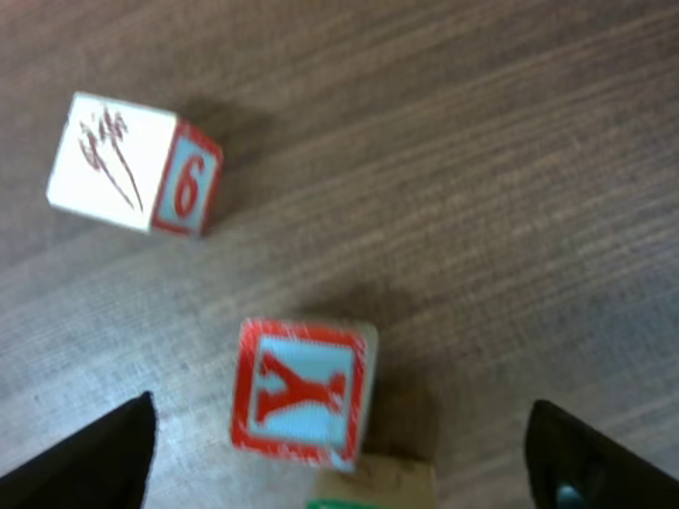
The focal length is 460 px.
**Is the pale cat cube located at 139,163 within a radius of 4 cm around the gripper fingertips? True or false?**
False.

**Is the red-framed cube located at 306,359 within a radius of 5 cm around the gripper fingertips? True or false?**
True.

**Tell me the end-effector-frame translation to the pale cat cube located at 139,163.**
Left: 5.1 cm, up: 4.4 cm and forward: 4.3 cm.

